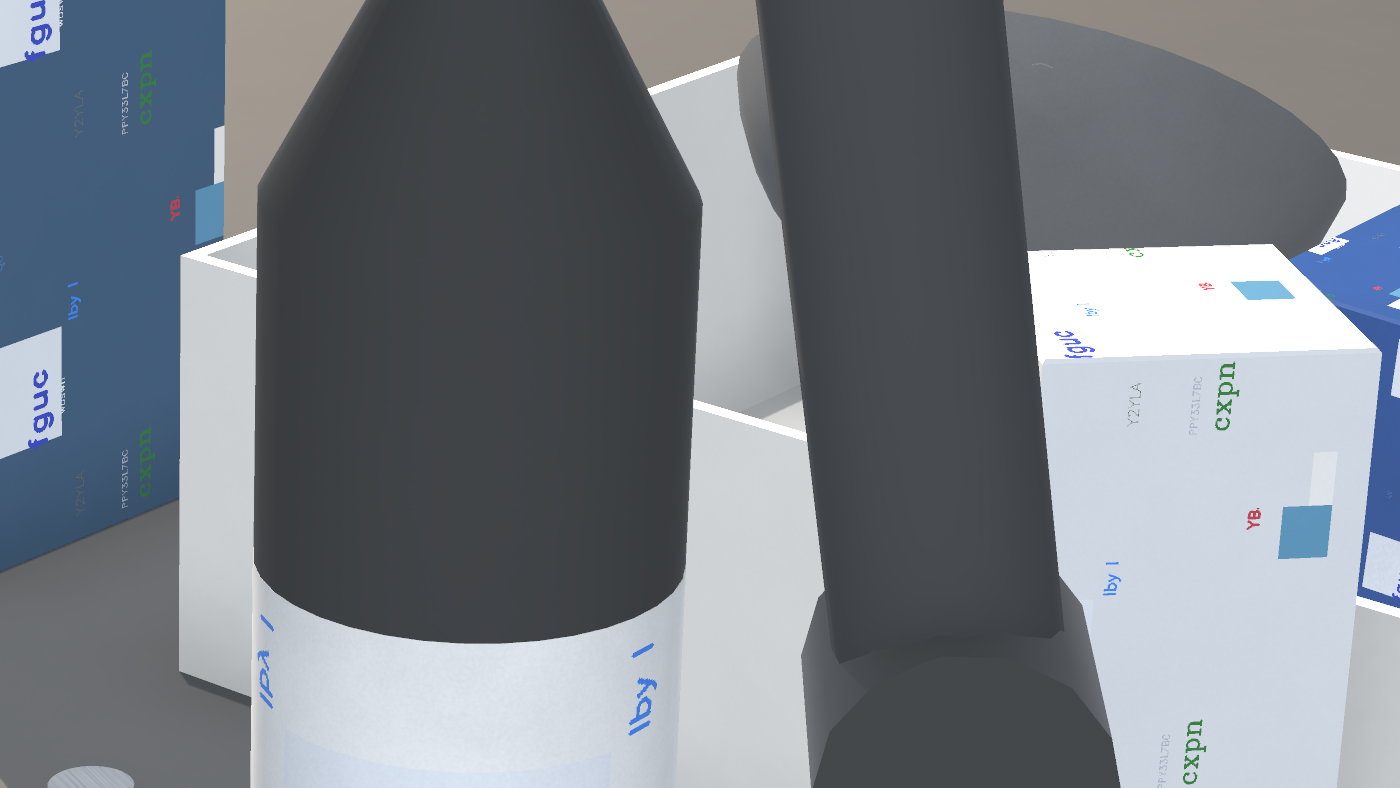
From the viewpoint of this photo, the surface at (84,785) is 116 centimeters away.
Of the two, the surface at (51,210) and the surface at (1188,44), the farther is the surface at (1188,44).
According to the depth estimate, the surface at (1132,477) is 92 centimeters from the camera.
